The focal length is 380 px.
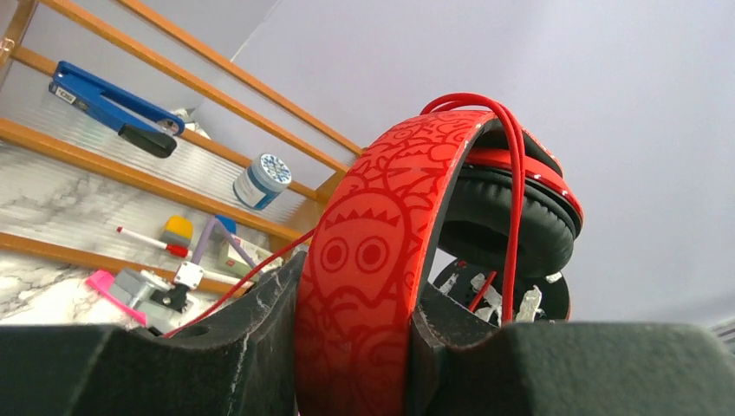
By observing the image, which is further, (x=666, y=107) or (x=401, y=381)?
(x=666, y=107)

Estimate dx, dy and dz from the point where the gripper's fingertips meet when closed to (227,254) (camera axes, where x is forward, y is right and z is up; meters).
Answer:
(0.496, -0.240, -0.054)

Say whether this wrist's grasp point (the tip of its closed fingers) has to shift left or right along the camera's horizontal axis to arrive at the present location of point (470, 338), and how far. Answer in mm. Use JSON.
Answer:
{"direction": "right", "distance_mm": 26}

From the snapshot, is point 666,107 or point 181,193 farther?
point 666,107

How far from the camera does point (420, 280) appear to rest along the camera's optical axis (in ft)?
0.303

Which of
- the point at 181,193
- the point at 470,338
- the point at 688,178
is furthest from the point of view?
the point at 688,178

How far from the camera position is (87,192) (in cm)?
57.0

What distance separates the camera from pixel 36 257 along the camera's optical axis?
473 millimetres

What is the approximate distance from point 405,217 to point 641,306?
85.3 cm

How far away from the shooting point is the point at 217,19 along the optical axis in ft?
2.230

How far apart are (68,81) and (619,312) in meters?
0.992

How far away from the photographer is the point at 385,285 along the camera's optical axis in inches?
3.61

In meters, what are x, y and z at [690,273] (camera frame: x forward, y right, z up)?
(0.693, 0.597, -0.114)

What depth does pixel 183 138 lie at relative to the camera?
0.572 meters

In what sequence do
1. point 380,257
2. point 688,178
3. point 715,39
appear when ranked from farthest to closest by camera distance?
point 688,178, point 715,39, point 380,257

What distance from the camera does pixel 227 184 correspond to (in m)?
0.594

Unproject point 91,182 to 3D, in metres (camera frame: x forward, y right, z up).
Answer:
(0.584, -0.440, 0.047)

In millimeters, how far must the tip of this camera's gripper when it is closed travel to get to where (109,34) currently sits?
392

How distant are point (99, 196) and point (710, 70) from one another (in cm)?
98.7

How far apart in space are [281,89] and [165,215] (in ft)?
1.206

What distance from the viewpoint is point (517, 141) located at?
156 millimetres

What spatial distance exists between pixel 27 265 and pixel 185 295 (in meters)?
0.312

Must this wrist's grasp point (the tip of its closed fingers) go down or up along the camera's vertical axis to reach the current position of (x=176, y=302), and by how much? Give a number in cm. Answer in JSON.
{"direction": "down", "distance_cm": 5.5}

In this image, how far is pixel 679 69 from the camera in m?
0.603

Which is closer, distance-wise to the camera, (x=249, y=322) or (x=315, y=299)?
(x=249, y=322)

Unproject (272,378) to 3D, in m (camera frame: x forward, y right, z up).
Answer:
(0.083, -0.022, -0.037)

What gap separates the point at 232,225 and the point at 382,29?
47.5 cm
